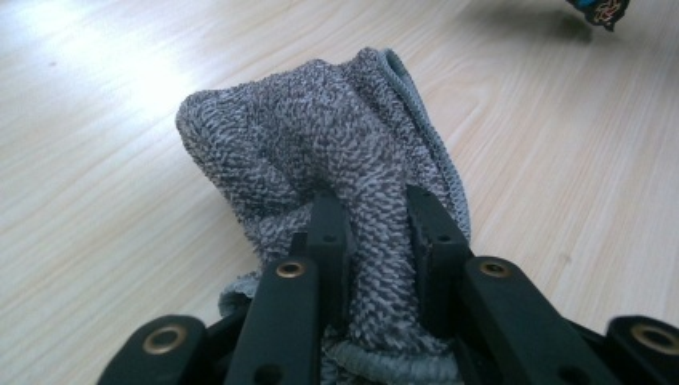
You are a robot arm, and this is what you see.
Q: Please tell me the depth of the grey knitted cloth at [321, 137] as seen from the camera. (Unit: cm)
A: 10.0
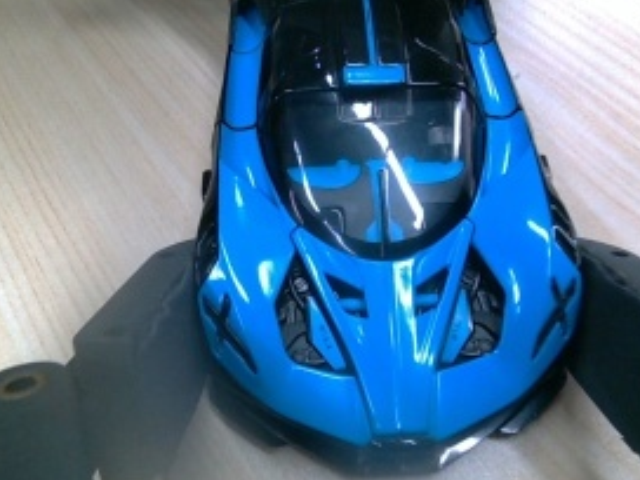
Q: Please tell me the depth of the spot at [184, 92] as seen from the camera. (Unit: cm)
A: 14.4
